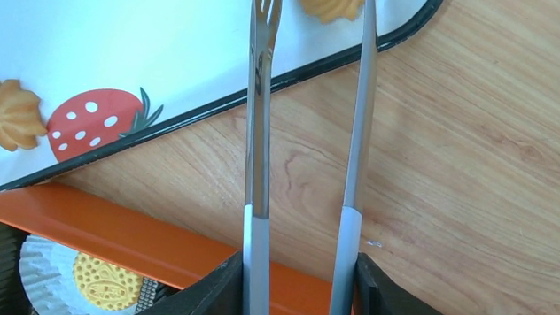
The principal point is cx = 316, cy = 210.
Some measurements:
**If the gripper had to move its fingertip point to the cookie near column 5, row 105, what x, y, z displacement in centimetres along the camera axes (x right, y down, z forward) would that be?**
[-18.5, -8.4, 8.3]

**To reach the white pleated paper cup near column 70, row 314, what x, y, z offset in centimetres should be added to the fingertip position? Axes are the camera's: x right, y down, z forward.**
[-15.9, 5.1, 10.4]

